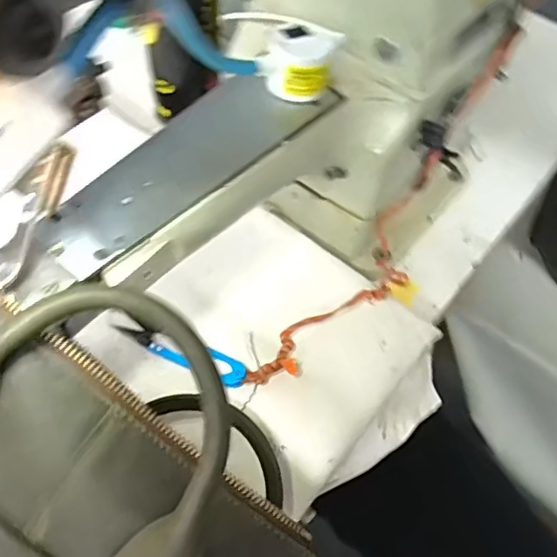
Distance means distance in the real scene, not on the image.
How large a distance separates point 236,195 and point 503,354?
507mm

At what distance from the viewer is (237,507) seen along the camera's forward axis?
0.251 meters

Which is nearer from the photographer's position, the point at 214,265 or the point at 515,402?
the point at 214,265

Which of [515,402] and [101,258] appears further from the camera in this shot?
[515,402]

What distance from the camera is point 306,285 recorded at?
1.412 feet

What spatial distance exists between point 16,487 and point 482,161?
1.590 feet

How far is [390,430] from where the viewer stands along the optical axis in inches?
16.45

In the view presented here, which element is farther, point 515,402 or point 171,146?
point 515,402

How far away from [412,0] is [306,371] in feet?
0.769

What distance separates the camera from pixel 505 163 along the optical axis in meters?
0.550

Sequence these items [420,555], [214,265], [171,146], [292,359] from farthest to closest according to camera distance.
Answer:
[420,555], [214,265], [292,359], [171,146]

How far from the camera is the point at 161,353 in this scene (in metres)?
0.386

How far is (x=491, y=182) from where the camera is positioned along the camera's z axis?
20.92 inches

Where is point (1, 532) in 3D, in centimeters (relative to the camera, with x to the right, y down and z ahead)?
(-11.0, 10.1, 22.5)

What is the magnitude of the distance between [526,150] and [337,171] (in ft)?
0.898

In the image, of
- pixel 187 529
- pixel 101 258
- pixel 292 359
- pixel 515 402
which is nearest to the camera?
pixel 187 529

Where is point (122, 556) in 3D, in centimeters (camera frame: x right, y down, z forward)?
(-6.1, 11.0, 22.3)

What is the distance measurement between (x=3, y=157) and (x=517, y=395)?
0.705m

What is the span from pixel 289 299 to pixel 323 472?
12.8 centimetres

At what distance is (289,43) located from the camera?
31.6 cm

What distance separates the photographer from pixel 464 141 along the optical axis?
0.547 meters

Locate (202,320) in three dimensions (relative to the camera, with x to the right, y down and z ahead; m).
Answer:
(-0.053, 0.029, 0.393)

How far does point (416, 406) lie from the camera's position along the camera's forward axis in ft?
1.444
